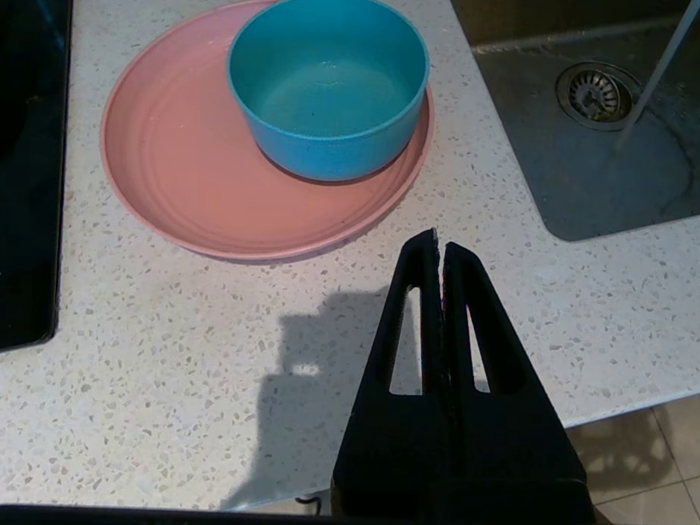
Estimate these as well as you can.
Ranking the point at <311, 334> and the point at <269, 85> by depth, the farther comes out as the point at <269, 85>.
Of the two, the point at <44, 431> and the point at <617, 182>, the one nearest the camera is the point at <44, 431>.
From the viewpoint of this photo, the point at <631, 62> is 63.8 cm away.
From where the picture was taken, the point at <56, 473> is about 24.8 cm away.
From the viewpoint of this photo, the point at <297, 104> is 32.5 cm away.
The actual distance between the point at <297, 104> and the point at <269, 85> is close to 2.1 cm.
Between the point at <311, 334> and the point at <617, 182>, the distance is 47.2 cm.
